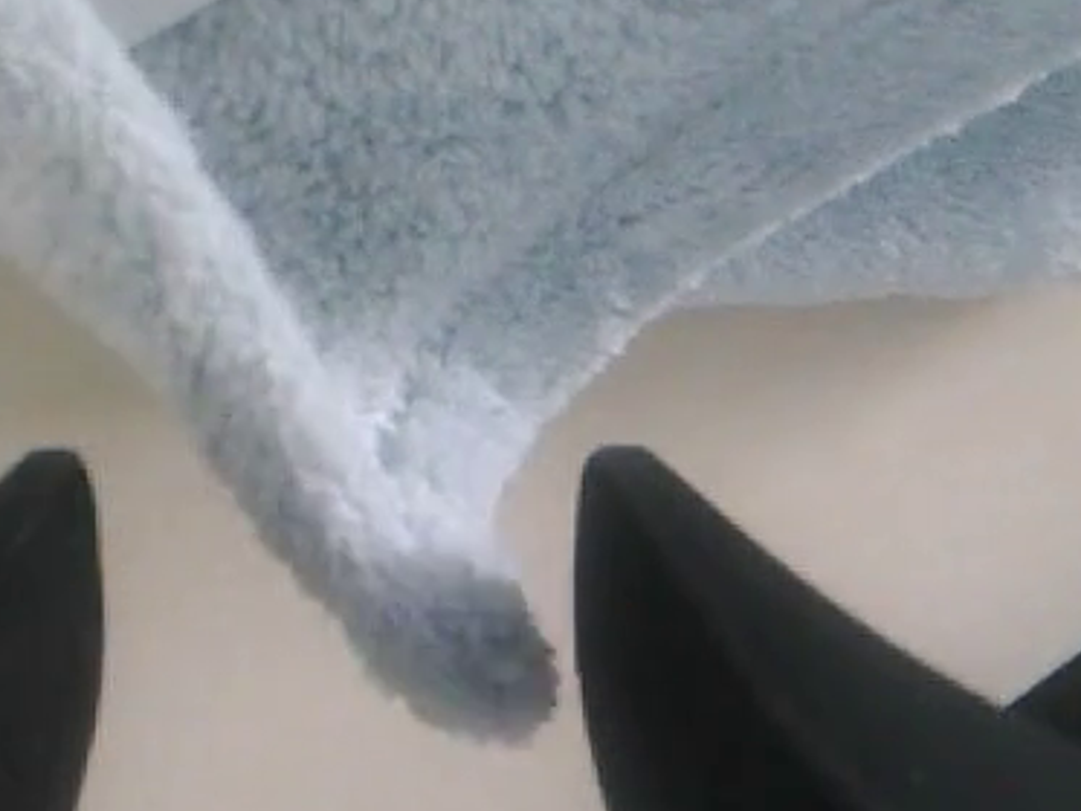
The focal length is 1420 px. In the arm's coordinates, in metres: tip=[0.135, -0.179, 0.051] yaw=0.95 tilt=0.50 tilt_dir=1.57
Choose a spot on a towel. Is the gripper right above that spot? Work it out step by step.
Towel: at (389, 592)
Where the gripper would land: (362, 617)
Error right in the image ≈ -0.003 m
Error up in the image ≈ 0.005 m
Image right, in the arm's axes = (cos(yaw), sin(yaw)) = (cos(0.95), sin(0.95)) = (0.582, 0.813)
Image up, in the arm's axes = (-sin(yaw), cos(yaw)) = (-0.813, 0.582)
Move = error right × image right + error up × image up = -0.003 × (0.582, 0.813) + 0.005 × (-0.813, 0.582) = (-0.006, 0.000) m
Target = tip + move = (0.135, -0.179) + (-0.006, 0.000) = (0.129, -0.179) m
Distance to move = √((-0.006)² + 0.000²) = 0.006 m
Lined up (within 0.02 m)? 0.006 < 0.02, so yes
